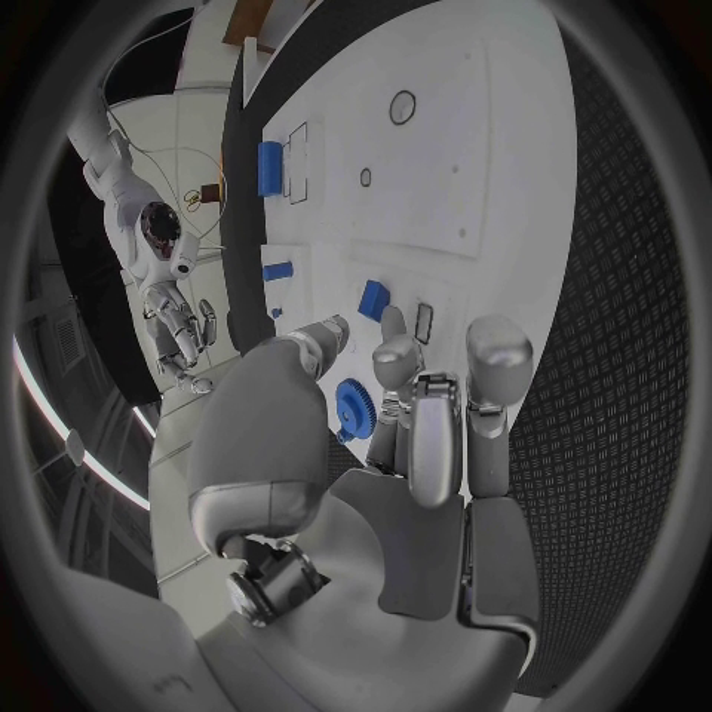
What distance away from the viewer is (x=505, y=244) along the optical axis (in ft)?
0.284

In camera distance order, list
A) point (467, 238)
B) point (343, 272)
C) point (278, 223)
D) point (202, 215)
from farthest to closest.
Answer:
point (202, 215), point (278, 223), point (343, 272), point (467, 238)

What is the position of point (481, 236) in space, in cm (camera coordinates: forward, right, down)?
(9.5, 7.0, -5.6)

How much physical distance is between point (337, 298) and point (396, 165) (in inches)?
4.50

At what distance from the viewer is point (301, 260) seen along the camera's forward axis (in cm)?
23.3

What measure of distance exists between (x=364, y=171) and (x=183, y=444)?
231.0cm

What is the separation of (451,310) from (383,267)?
0.060 meters

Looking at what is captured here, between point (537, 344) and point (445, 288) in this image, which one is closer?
point (537, 344)

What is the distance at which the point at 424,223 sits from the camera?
117 mm

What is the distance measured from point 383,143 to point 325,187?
7.7 centimetres

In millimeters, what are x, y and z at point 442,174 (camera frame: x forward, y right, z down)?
(98, 52, -91)

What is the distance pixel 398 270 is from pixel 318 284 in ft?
0.353

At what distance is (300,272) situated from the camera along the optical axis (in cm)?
24.1

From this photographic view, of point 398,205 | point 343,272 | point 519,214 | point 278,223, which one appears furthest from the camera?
point 278,223

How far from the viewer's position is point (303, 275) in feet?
0.779

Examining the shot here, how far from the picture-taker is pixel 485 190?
8.4 cm

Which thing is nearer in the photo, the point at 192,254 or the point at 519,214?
the point at 519,214

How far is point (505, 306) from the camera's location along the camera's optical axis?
0.096 m

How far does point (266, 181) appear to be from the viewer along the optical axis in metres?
0.216

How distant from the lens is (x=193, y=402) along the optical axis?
6.023 feet

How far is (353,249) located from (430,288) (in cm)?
7.8

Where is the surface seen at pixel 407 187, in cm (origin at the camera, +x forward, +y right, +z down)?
(11.8, 3.4, -9.4)

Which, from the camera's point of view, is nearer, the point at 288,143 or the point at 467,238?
the point at 467,238
